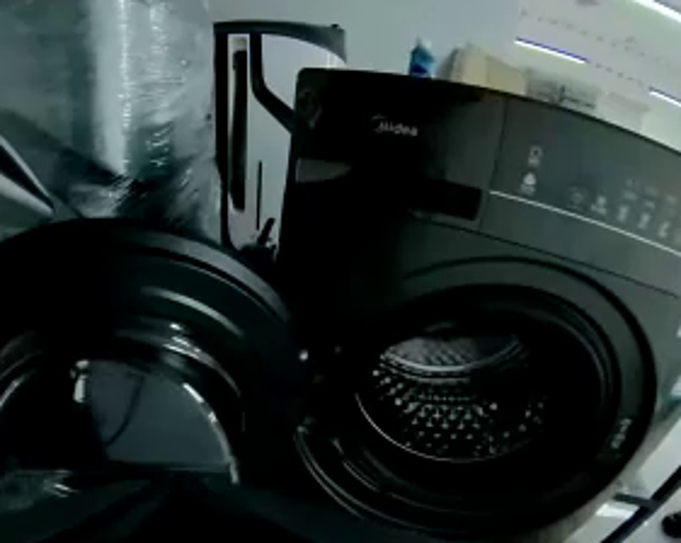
Is the bare steel drum near (x=459, y=391) nearer the camera than point (x=219, y=115), or is it the reverse?
The bare steel drum near (x=459, y=391)
What is the depth value of point (x=398, y=37)?
60.9 inches
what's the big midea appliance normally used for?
it's normally used for washing clothes.
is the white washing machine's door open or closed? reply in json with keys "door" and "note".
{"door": "open", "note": "the washing machine is black or dark grey, not white"}
For this image, is point (x=282, y=146) less than 100 inches away from the camera? Write 1 for yes and 0 for no.
1
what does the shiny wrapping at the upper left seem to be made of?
it looks like clear plastic film.
